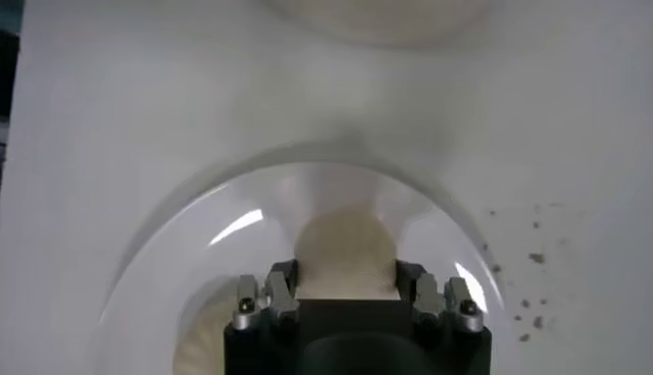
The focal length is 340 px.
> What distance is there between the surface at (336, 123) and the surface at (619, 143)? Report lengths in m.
0.272 metres
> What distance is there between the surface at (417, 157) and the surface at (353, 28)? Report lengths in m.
0.128 metres
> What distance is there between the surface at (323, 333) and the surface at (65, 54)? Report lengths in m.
0.302 metres
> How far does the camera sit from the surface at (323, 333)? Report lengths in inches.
5.6 inches
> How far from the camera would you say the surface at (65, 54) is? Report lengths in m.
0.270 metres
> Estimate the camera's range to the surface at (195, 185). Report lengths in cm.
27.1 centimetres
